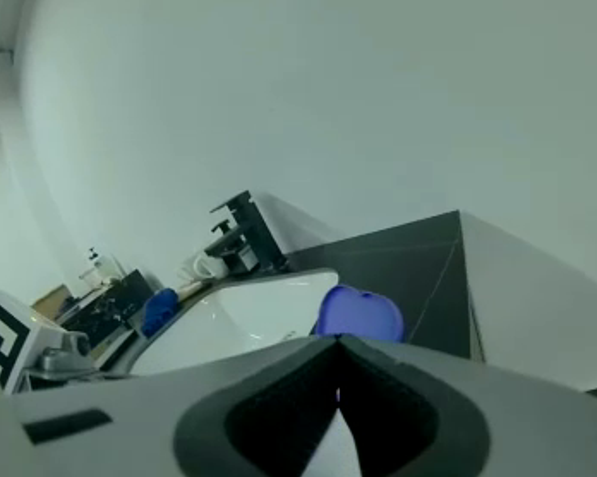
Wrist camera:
[INFO] pixel x=254, y=313 depth value: 60.8 centimeters
[INFO] camera range to pixel x=464, y=313: 21.1 centimeters
[INFO] pixel x=455, y=165 camera range: 36.4 centimeters
[INFO] which nearer pixel x=179, y=314 vs pixel x=446, y=64: Pixel x=446, y=64
[INFO] measured depth of pixel x=517, y=141: 29.7 centimeters
[INFO] estimated depth of pixel x=371, y=163: 43.2 centimeters
[INFO] Euclidean pixel x=446, y=64–pixel x=464, y=313: 35.4 centimeters
